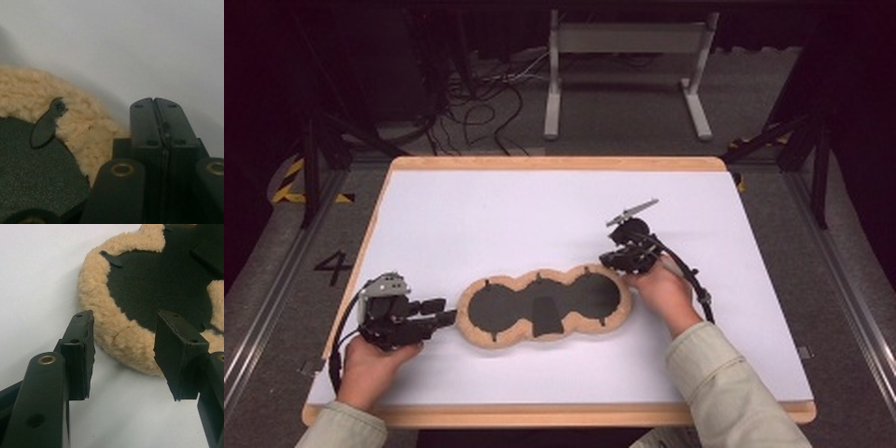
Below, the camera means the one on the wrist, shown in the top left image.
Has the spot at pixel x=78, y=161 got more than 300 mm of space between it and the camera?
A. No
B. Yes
A
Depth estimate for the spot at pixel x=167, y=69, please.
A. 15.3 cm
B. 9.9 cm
A
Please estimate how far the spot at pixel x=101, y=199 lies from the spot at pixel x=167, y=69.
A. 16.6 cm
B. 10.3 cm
B
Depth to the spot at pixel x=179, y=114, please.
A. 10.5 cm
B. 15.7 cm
A
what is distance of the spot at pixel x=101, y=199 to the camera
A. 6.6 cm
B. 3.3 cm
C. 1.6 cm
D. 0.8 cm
A
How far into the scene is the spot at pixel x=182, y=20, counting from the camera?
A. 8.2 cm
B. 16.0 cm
B
